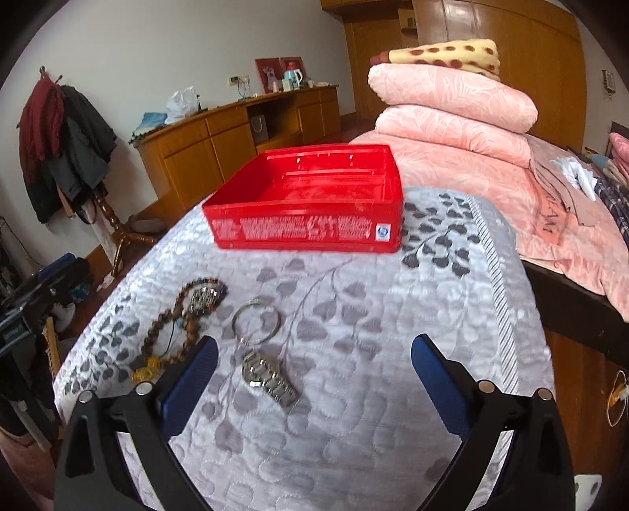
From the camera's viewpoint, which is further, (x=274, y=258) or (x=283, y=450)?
(x=274, y=258)

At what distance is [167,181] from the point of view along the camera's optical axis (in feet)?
4.29

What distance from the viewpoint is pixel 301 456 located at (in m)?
0.13

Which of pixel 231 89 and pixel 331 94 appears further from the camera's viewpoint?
pixel 331 94

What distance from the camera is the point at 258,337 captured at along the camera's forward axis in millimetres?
209

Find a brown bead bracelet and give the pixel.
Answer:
(172, 337)

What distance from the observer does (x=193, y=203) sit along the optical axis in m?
1.49

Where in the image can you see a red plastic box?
[310,196]

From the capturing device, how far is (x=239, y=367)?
0.617 feet

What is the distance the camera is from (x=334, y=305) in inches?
8.88

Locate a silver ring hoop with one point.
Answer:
[256,320]

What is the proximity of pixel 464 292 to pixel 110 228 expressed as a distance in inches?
71.76

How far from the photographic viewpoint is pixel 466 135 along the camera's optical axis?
2.041 feet

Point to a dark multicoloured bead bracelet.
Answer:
(205, 295)

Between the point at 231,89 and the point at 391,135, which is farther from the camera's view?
the point at 231,89

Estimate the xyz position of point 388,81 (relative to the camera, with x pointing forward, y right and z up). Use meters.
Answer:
(0.654, 0.269, 0.678)

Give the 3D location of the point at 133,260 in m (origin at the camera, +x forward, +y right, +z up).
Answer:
(1.284, -1.210, 0.053)

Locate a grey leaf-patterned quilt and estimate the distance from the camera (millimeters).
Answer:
(354, 334), 199 millimeters

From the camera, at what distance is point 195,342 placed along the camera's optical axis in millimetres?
208

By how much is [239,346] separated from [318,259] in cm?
13.0

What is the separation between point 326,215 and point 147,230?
5.222 feet

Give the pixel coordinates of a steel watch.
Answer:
[267,377]

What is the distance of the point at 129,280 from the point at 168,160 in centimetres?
130.8
